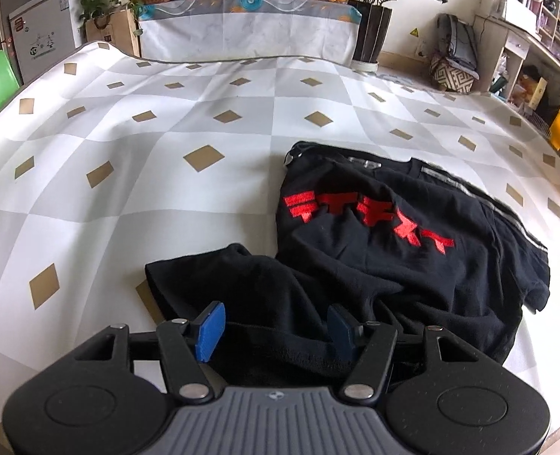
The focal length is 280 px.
- Can you see whether the checked tablecloth at (160, 132) or the black T-shirt at (386, 252) is farther from the camera?
- The checked tablecloth.
- Answer this for the image: the point at (376, 167) closer to the camera than the covered counter at (247, 30)? Yes or no?
- Yes.
- Along the viewing direction, how far away is the point at (368, 121) (centimetres)?
- 52 cm.
- What's the distance to the point at (400, 240) from the camera position (centimetres)?
- 26 cm.
- What's the depth to the point at (389, 102) (centimetres)?
- 64 cm.
